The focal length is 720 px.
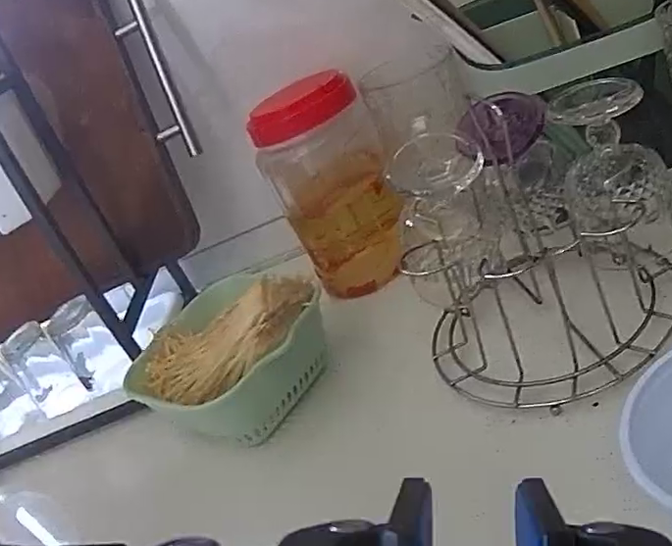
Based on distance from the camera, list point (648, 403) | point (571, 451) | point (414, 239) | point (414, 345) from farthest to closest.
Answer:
point (414, 345)
point (414, 239)
point (571, 451)
point (648, 403)

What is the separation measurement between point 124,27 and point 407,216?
30.3 cm

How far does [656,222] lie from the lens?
424 millimetres

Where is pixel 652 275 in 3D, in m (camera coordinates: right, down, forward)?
(0.205, 0.000, 0.443)

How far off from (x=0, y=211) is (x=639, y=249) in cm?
47.4

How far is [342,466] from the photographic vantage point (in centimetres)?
44.0

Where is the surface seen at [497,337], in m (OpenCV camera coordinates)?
(0.107, 0.043, 0.472)

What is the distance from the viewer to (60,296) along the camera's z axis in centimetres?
65.1

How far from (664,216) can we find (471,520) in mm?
223

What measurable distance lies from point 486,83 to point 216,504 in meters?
0.35

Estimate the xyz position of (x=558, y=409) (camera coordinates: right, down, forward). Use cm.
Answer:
(12.6, 7.7, 39.5)

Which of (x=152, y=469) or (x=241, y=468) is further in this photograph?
(x=152, y=469)

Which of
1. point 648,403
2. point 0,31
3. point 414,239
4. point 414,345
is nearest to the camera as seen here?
point 648,403

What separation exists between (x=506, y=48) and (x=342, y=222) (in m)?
0.19

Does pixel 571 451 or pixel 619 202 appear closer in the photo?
pixel 571 451

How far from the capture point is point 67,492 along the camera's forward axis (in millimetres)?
556

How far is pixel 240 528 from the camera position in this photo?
433 mm

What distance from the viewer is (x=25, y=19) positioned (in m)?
0.57

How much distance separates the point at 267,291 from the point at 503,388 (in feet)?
0.53

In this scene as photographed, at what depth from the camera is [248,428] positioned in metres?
0.47

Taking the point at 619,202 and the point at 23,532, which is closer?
the point at 619,202

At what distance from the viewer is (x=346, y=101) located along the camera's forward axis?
0.55 meters

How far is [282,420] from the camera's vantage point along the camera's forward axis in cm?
49.7
